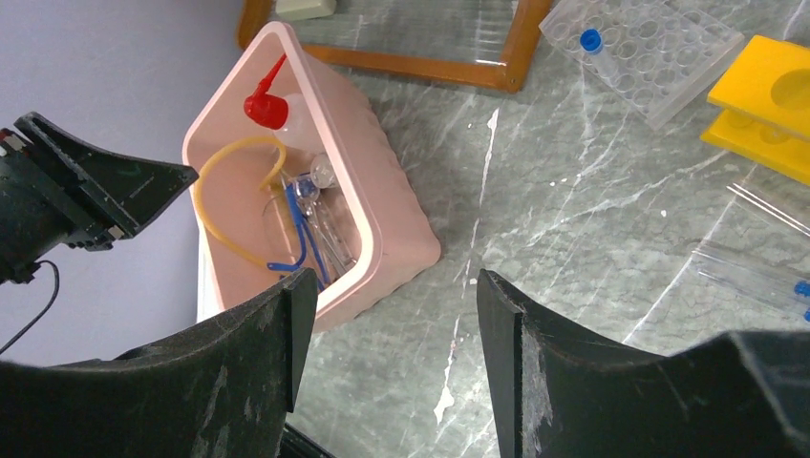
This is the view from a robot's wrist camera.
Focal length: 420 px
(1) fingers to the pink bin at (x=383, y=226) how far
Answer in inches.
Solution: about 7.7 inches
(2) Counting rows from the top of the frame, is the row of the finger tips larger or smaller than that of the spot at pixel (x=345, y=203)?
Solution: larger
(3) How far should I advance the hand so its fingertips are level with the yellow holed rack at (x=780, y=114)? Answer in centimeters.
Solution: about 10.8 centimeters
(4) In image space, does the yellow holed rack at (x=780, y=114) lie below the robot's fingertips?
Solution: no
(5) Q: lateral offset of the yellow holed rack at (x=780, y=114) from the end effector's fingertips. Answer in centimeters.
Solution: right: 20.4 centimeters
